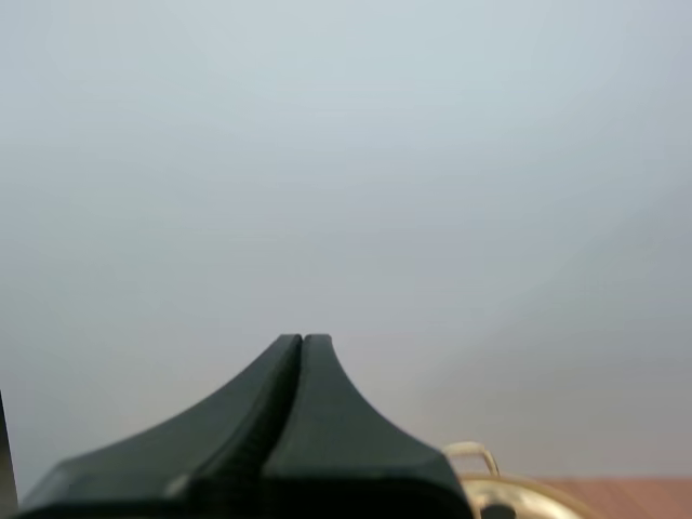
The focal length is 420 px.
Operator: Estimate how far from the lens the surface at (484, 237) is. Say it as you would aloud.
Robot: Forty-seven centimetres.
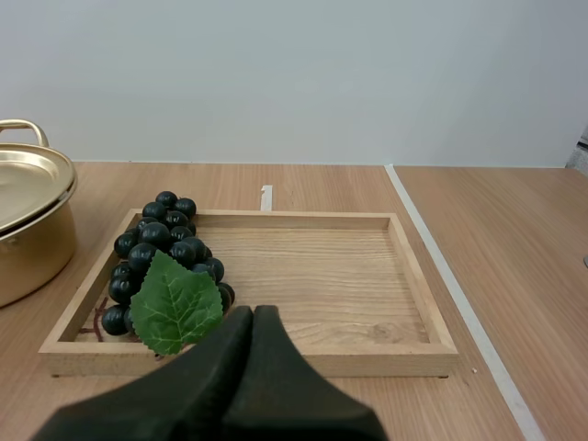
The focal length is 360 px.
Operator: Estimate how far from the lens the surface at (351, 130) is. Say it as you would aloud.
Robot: Forty-six centimetres.
